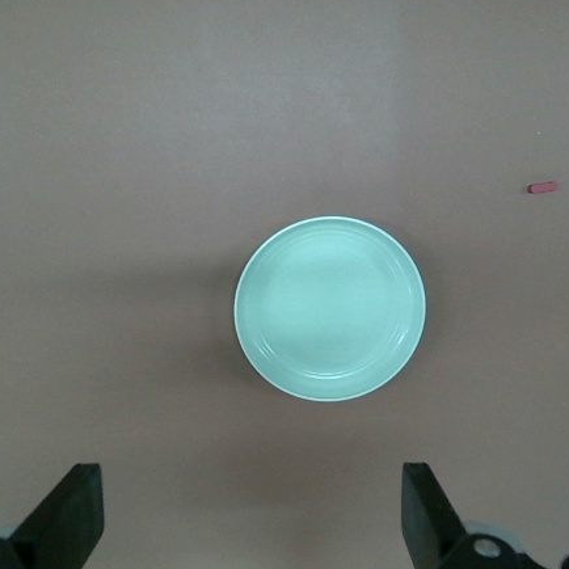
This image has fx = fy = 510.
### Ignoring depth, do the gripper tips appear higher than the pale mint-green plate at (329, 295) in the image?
No.

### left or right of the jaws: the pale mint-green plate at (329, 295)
I'm going with right.

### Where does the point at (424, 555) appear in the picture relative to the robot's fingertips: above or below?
The point at (424, 555) appears below the robot's fingertips in the picture.

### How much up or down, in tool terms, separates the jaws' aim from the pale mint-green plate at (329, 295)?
Target offset 1.5 centimeters up.

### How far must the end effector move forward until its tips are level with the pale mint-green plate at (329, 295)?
Roughly 37.7 centimeters ahead of the tips.

